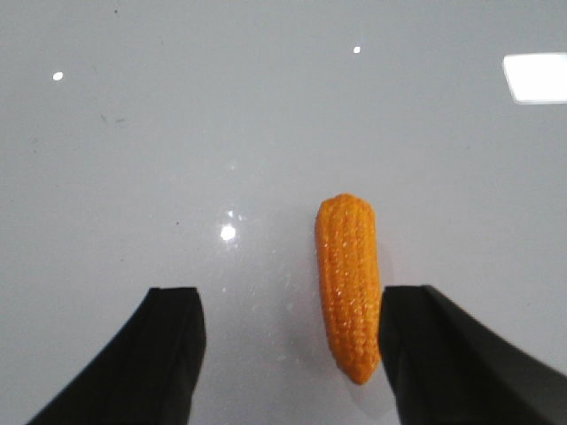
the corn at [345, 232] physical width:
4 centimeters
